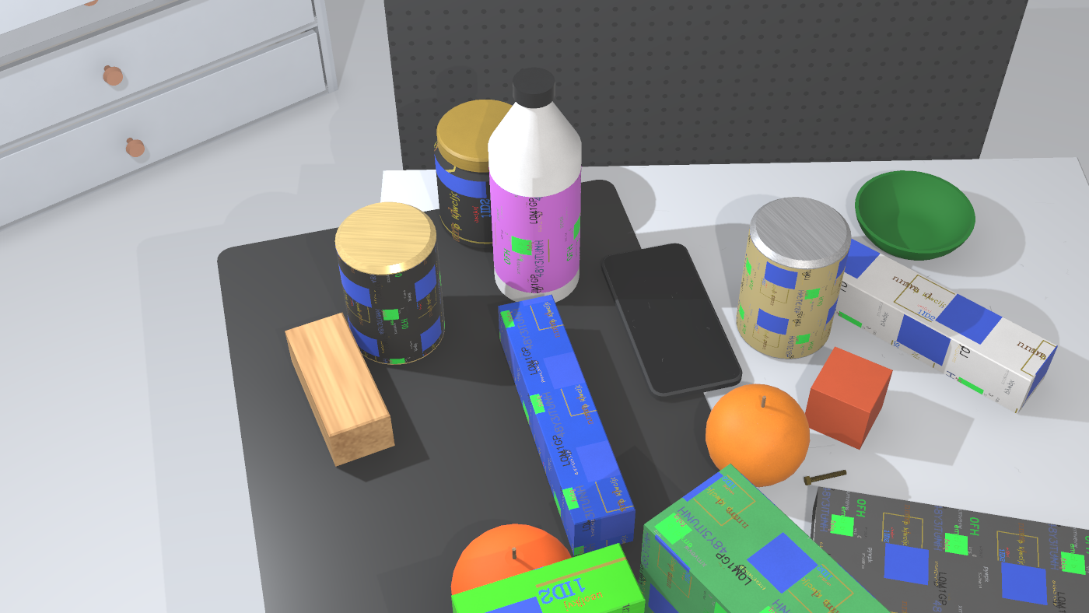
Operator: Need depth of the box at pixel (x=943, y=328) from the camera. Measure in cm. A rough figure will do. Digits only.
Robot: 102
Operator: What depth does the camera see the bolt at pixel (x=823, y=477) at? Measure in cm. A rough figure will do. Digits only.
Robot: 97
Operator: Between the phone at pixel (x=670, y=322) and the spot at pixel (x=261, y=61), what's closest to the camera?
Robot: phone at pixel (x=670, y=322)
